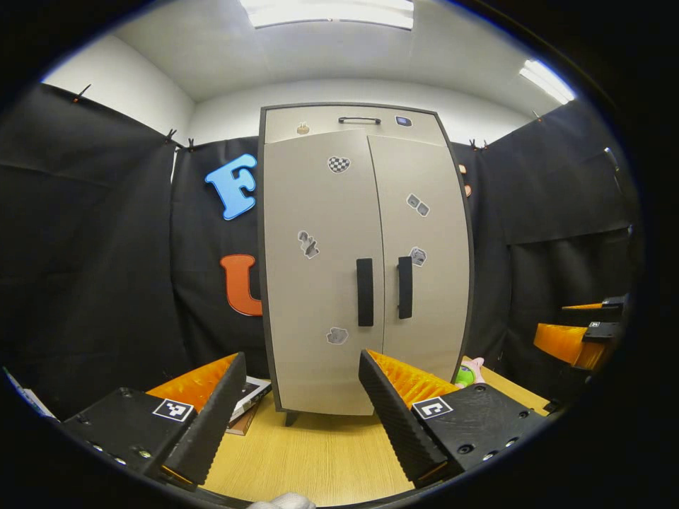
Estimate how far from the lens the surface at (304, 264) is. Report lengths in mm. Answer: 435 mm from the camera.
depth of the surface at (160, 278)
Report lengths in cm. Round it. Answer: 76 cm.
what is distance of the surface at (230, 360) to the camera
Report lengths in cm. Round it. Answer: The camera is 12 cm from the surface at (230, 360).
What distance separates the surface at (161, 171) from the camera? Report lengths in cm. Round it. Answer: Its depth is about 76 cm.
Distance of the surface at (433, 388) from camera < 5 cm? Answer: no
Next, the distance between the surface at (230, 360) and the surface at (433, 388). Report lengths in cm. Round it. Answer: Approximately 13 cm.
